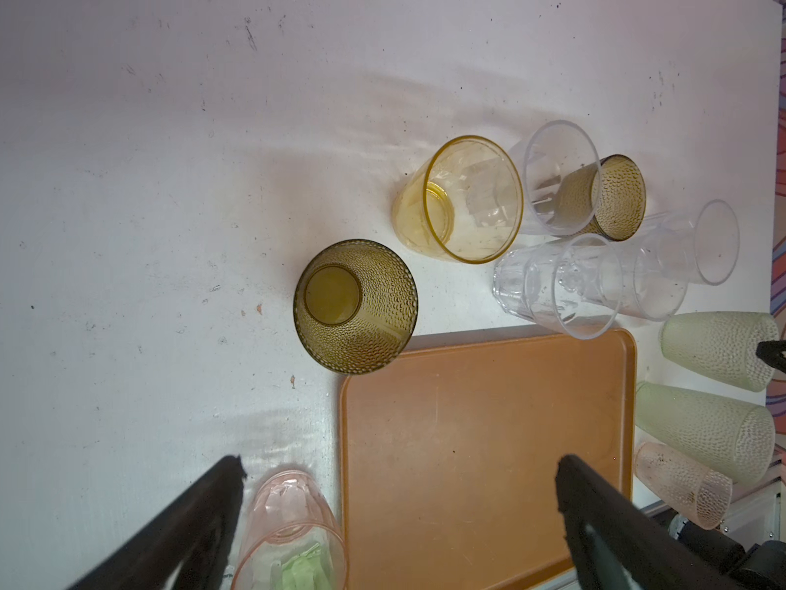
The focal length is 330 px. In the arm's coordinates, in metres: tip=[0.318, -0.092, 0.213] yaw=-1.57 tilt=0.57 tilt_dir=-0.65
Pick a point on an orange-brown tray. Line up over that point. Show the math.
Orange-brown tray: at (463, 423)
Where the gripper would land: (308, 349)
Gap right in the picture ≈ 0.153 m
Gap up in the picture ≈ -0.081 m
Picture right, in the arm's axes = (cos(yaw), sin(yaw)) = (cos(-1.57), sin(-1.57)) = (0.001, -1.000)
Picture up, in the arm's axes = (-sin(yaw), cos(yaw)) = (1.000, 0.001)
Move = gap right × picture right + gap up × picture up = 0.153 × (0.001, -1.000) + (-0.081) × (1.000, 0.001) = (-0.081, -0.153) m
New position = tip + move = (0.318, -0.092) + (-0.081, -0.153) = (0.237, -0.245) m
Length of the move = √((-0.081)² + (-0.153)²) = 0.173 m
Lined up before moving (within 0.02 m)? 0.173 ≥ 0.02, so no
